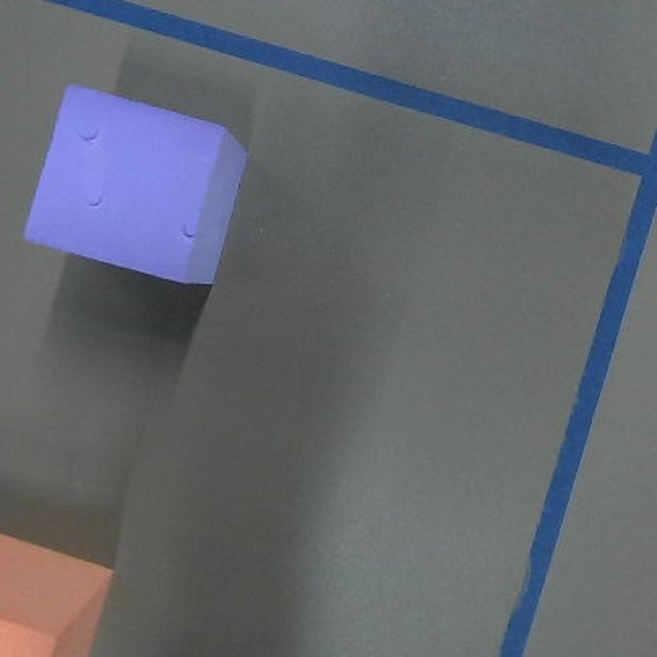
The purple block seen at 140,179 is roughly 7.5 centimeters across.
